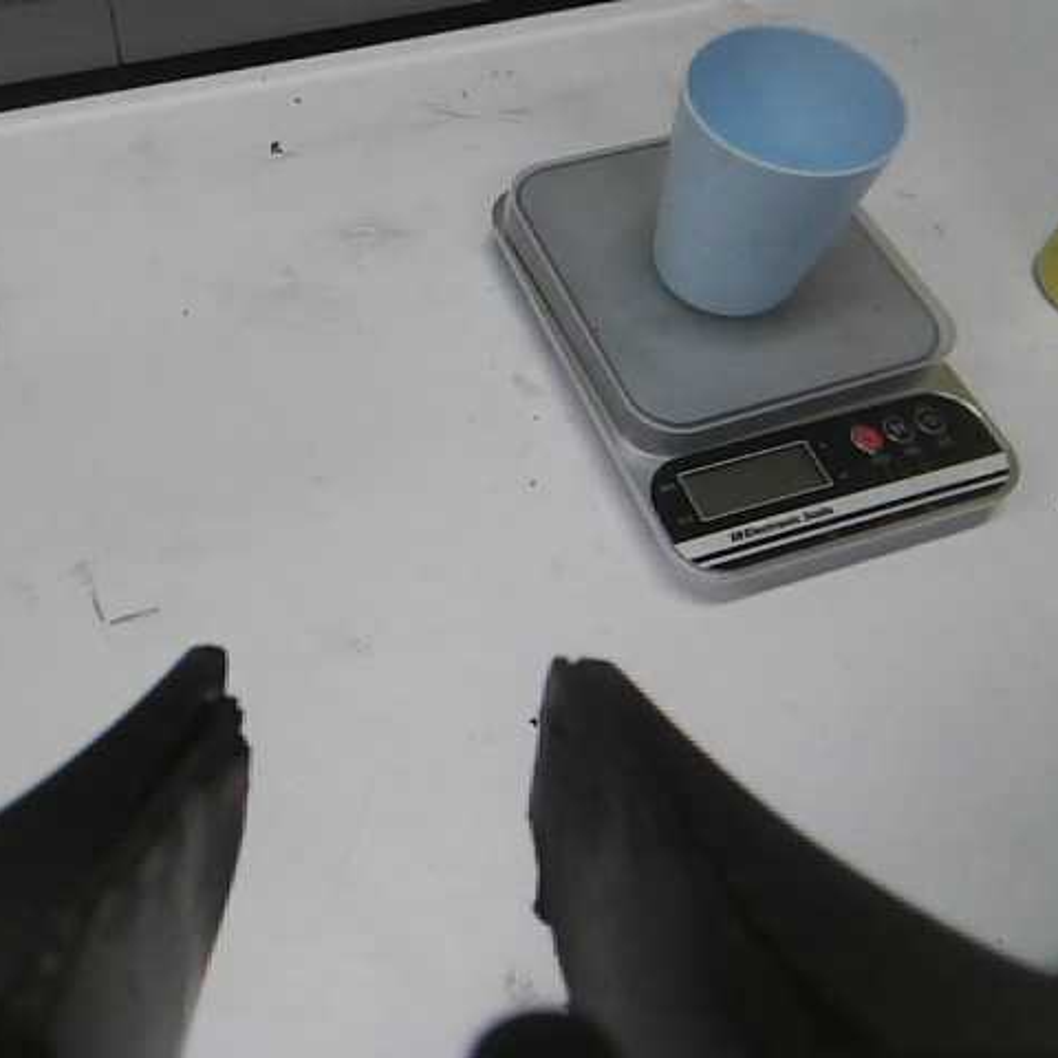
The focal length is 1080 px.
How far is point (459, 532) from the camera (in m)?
0.403
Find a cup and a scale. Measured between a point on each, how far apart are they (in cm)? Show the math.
Cup: at (790, 122), depth ≈ 39.7 cm
Scale: at (799, 439), depth ≈ 40.9 cm
Offset across the image ≈ 11.6 cm
Depth offset = 40.9 - 39.7 = 1.2 cm
Straight-line distance = √(offset across the image² + depth offset²) = √(11.6² + 1.2²) = 11.7 cm
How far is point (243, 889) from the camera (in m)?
0.331
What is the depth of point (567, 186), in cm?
45.2
